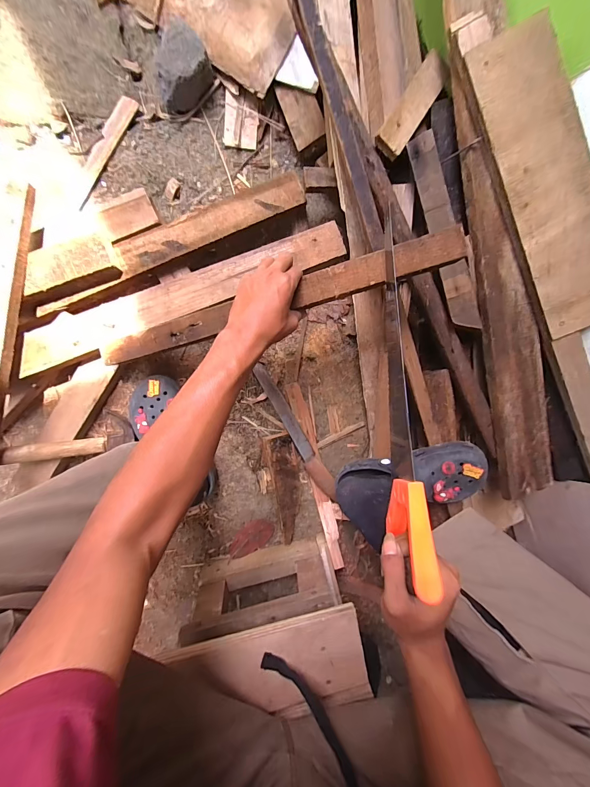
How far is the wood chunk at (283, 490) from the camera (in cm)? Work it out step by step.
Opposite edges: (267, 438), (291, 542)
True size ~ 22.3 cm
Size in the image = sqrt((291 - 267)**2 + (542 - 438)**2) = 107 px
Focal length ~ 320 px
Distance from the camera = focal length * true size / size in the image = 320 * 22.3 / 107 = 66.7 cm
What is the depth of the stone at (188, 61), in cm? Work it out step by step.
Opposite edges: (174, 19), (192, 111)
True size ~ 17.0 cm
Size in the image = sqrt((192 - 174)**2 + (111 - 19)**2) = 94 px
Distance from the camera = focal length * true size / size in the image = 320 * 17.0 / 94 = 57.9 cm
